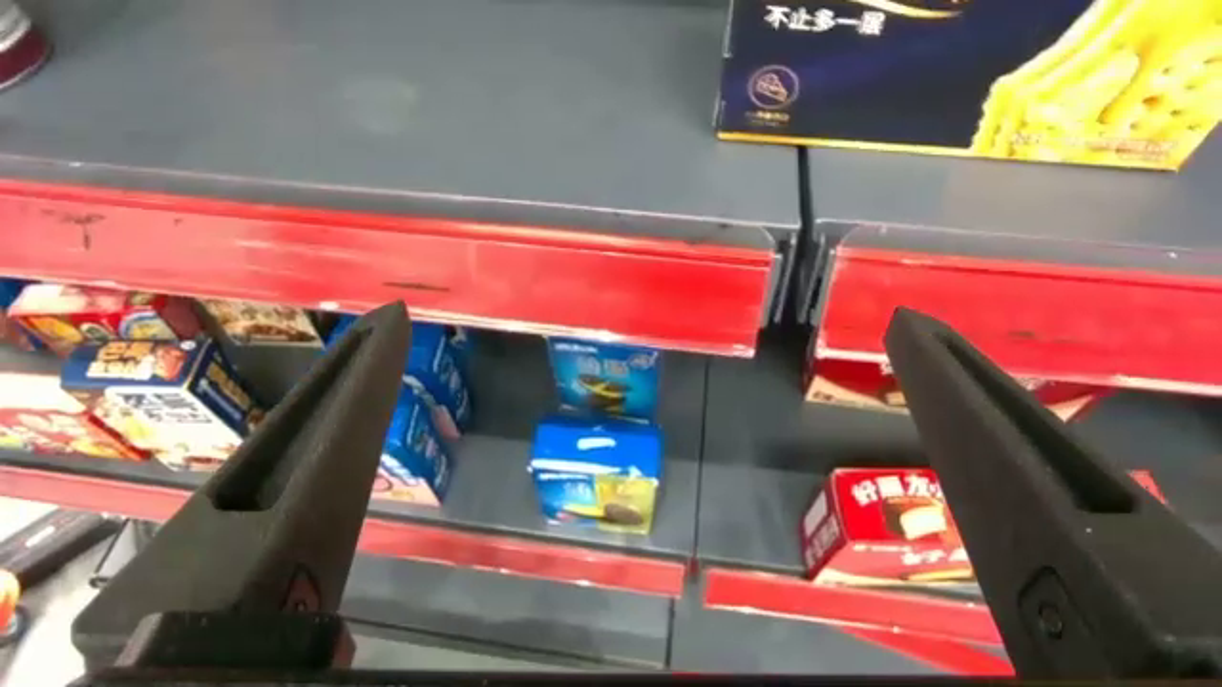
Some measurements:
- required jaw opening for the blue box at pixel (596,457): 10 cm.
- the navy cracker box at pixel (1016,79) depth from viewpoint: 20 cm.
